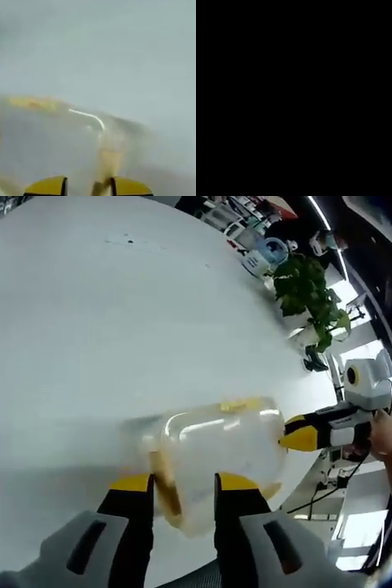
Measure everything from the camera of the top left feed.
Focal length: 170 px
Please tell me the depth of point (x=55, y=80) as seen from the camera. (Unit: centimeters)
Roughly 25.3 cm.

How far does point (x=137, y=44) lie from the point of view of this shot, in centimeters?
Roughly 20.5 cm.

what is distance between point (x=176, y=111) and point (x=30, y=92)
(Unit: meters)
Roughly 0.234 m.

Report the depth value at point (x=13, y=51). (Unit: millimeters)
Roughly 338 mm.

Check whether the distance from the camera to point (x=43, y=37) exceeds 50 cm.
No.

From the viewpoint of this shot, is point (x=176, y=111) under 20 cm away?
Yes.

